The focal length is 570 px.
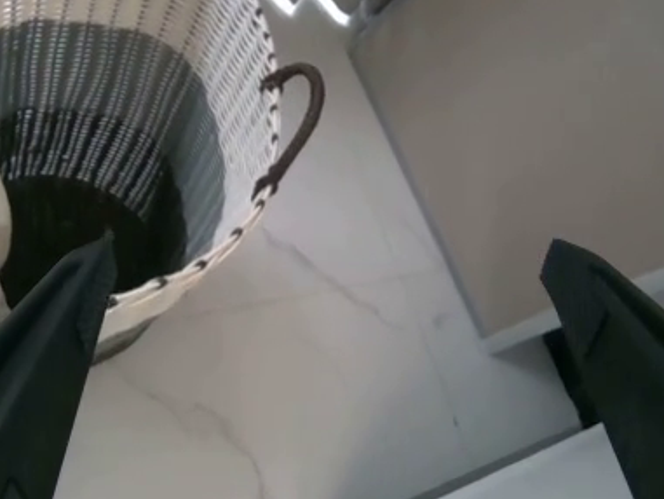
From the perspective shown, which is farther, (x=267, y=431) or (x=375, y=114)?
(x=375, y=114)

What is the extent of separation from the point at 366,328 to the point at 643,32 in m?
0.784

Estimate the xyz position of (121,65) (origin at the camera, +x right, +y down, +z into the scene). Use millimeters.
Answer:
(-319, -278, 833)

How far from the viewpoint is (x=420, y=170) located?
152.6cm

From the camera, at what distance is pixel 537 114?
1.279m

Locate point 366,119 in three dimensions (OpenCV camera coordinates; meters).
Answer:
(0.090, -0.350, 1.551)

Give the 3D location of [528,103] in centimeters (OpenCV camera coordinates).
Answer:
(42.8, -31.8, 128.8)

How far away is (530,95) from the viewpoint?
128.1cm

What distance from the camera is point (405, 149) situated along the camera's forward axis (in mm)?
1546

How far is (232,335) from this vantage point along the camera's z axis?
3.625 feet

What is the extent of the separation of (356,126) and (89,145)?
0.783m

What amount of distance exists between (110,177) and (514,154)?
887 millimetres

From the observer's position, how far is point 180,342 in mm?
1043

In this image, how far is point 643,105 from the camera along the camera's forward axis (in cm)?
112.9

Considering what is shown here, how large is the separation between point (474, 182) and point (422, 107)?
0.793 ft

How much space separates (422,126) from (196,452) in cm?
98.3

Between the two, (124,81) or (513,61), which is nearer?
(124,81)

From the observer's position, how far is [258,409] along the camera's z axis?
1043mm

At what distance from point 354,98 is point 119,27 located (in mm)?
848

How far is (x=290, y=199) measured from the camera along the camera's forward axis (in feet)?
4.246
